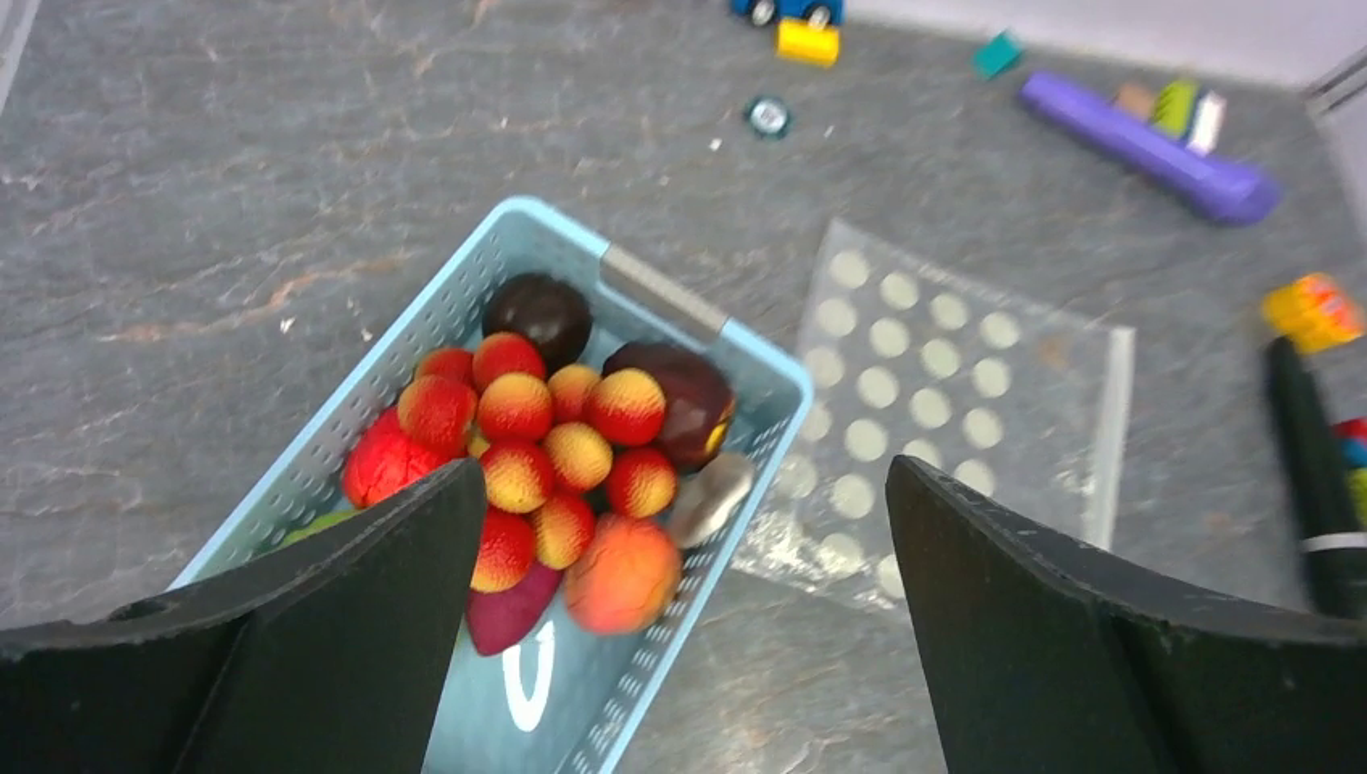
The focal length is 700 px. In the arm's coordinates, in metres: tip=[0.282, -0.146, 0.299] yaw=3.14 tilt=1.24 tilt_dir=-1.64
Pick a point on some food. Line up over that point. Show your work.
Food: pixel (539, 307)
Spot straight below the gripper: (602, 572)
Error right in the image ~ -0.042 m
Error up in the image ~ 0.150 m
Image right, in the arm's axes = (cos(yaw), sin(yaw)) = (cos(3.14), sin(3.14)) = (-1.000, 0.002)
Image up, in the arm's axes = (-sin(yaw), cos(yaw)) = (-0.002, -1.000)
Move = error right * image right + error up * image up = -0.042 * (-1.000, 0.002) + 0.150 * (-0.002, -1.000) = (0.042, -0.150) m
Goal = tip + move = (0.282, -0.146) + (0.042, -0.150) = (0.324, -0.296) m
Distance to move = sqrt(0.042**2 + (-0.150)**2) = 0.156 m
Lined up to begin with (within 0.02 m)? 0.156 >= 0.02, so no
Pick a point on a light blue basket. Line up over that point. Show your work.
Light blue basket: pixel (544, 705)
Spot straight below the gripper: (602, 572)
Error right in the image ~ -0.025 m
Error up in the image ~ -0.067 m
Image right, in the arm's axes = (cos(yaw), sin(yaw)) = (cos(3.14), sin(3.14)) = (-1.000, 0.002)
Image up, in the arm's axes = (-sin(yaw), cos(yaw)) = (-0.002, -1.000)
Move = error right * image right + error up * image up = -0.025 * (-1.000, 0.002) + (-0.067) * (-0.002, -1.000) = (0.025, 0.067) m
Goal = tip + move = (0.282, -0.146) + (0.025, 0.067) = (0.307, -0.079) m
Distance to move = sqrt(0.025**2 + 0.067**2) = 0.072 m
Lined up to begin with (within 0.02 m)? 0.072 >= 0.02, so no
